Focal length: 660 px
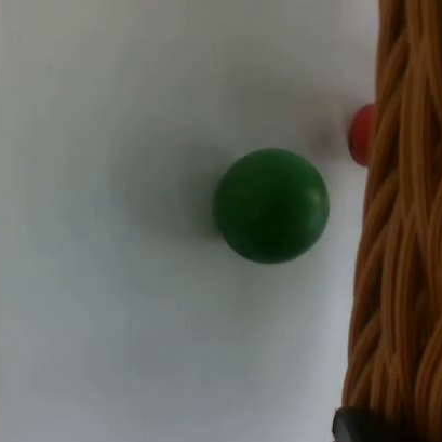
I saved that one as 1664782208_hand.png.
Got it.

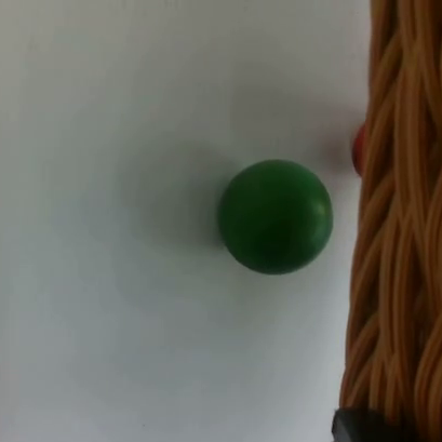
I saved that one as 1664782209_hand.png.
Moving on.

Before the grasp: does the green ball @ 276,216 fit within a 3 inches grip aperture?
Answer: Yes.
